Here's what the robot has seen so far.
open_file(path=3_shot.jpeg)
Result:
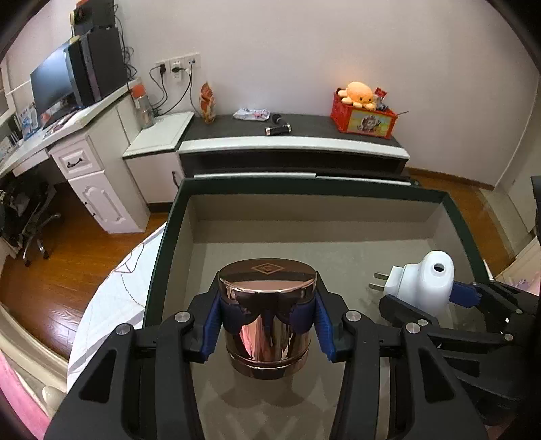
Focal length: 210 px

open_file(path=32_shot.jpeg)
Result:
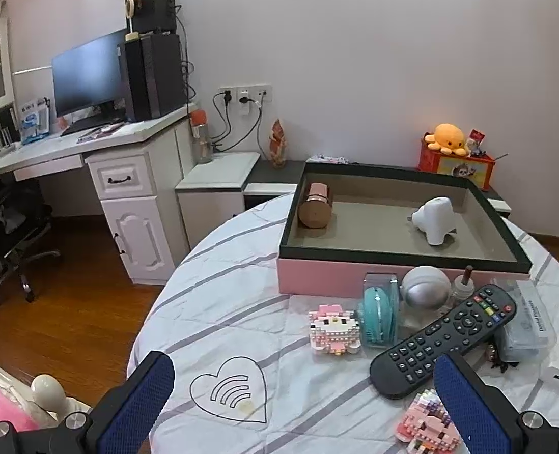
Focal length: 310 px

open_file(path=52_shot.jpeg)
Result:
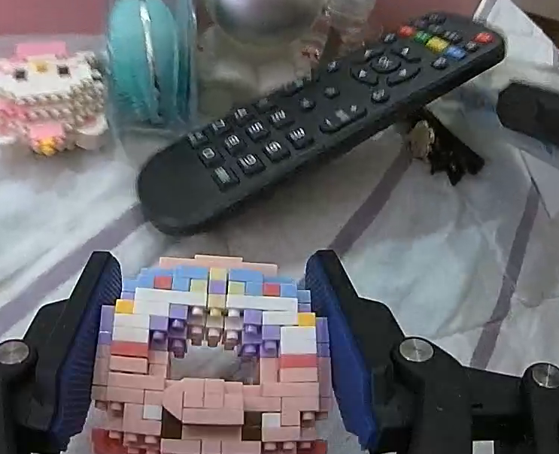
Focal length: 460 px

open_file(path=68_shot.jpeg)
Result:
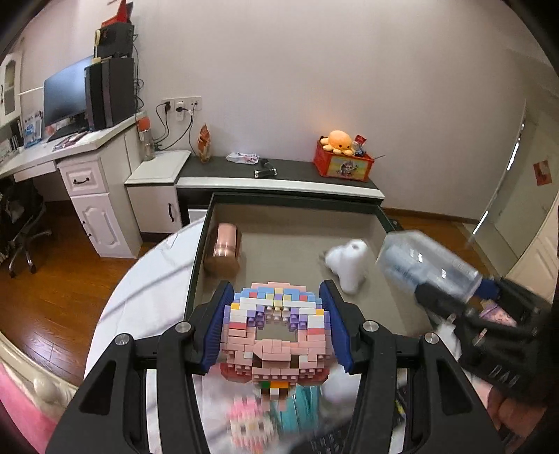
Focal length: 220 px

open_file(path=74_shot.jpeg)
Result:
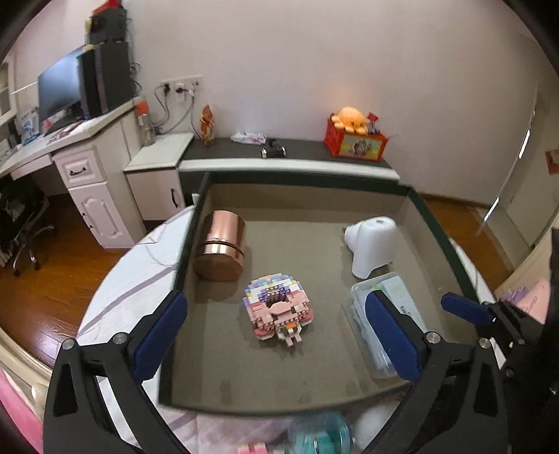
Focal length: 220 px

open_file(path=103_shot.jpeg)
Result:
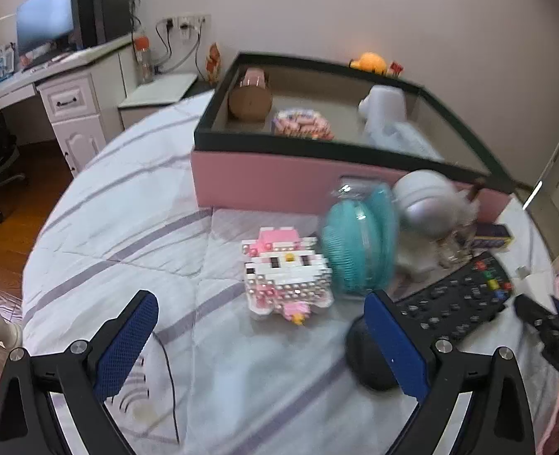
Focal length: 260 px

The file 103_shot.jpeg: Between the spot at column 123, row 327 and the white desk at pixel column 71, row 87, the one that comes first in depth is the spot at column 123, row 327.
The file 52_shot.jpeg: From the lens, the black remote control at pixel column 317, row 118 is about 15.1 cm away.
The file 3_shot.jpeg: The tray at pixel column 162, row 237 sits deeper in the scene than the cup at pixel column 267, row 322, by 4.9 cm.
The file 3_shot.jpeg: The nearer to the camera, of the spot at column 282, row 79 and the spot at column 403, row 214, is the spot at column 403, row 214.
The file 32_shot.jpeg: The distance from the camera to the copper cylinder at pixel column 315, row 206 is 41.2 cm.
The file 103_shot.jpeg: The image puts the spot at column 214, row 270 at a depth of 14.2 cm.
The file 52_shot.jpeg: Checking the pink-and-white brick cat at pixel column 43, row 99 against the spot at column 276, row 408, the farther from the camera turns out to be the pink-and-white brick cat at pixel column 43, row 99.
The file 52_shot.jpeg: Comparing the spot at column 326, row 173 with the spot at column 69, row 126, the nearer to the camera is the spot at column 69, row 126.
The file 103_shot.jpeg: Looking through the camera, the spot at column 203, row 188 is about 16.5 cm away.
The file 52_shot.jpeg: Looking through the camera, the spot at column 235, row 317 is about 10.1 cm away.
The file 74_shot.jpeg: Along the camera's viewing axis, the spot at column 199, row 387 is 13.0 cm out.
